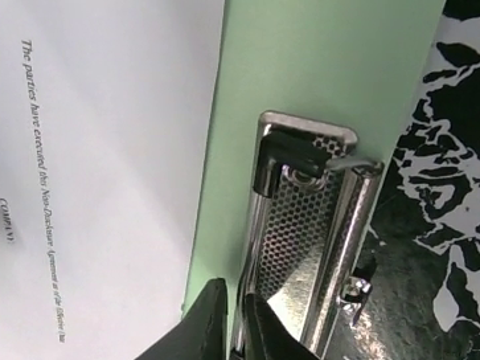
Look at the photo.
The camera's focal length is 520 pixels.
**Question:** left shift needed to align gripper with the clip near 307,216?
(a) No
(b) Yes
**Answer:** (a)

